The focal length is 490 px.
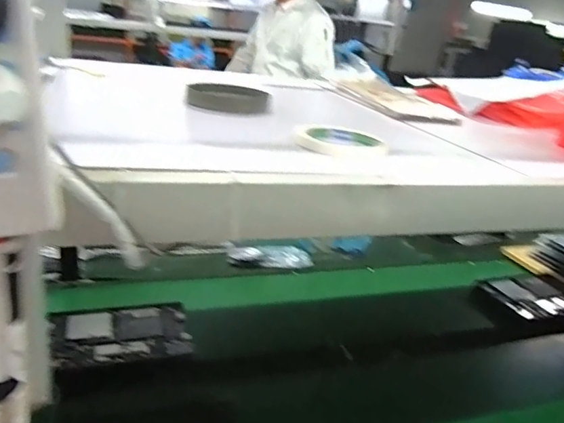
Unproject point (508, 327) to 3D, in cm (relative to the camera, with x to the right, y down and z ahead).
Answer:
(50.3, 25.8, 110.2)

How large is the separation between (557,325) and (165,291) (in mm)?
937

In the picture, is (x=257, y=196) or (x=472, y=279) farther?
(x=472, y=279)

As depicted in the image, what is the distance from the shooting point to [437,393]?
1.102 meters

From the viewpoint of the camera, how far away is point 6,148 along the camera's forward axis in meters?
0.241

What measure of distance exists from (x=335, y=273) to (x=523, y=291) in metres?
0.483

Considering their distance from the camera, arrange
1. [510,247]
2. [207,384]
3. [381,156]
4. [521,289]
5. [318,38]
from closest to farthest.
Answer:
[381,156] < [207,384] < [521,289] < [510,247] < [318,38]

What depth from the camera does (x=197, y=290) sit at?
3.800ft

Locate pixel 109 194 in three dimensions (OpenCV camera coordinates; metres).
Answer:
(-0.122, -0.012, 0.340)

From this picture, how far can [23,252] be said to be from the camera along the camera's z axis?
11.15 inches

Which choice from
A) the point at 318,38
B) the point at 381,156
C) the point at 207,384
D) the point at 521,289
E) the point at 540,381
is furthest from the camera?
the point at 318,38

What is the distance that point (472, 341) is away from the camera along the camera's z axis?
3.640ft

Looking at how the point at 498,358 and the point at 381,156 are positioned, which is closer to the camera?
the point at 381,156

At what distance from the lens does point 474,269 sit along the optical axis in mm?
1359

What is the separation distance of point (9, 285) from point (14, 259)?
0.055 feet

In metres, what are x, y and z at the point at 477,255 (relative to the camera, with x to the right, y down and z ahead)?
(0.633, 0.144, 1.599)

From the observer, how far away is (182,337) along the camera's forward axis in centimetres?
89.2

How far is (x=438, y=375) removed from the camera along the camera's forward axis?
1.116 metres

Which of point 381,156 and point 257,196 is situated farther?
point 381,156

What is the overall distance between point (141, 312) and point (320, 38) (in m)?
1.721

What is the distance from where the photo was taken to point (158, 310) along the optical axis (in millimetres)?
958

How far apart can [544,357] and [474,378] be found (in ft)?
0.561

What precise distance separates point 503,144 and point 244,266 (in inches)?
27.40
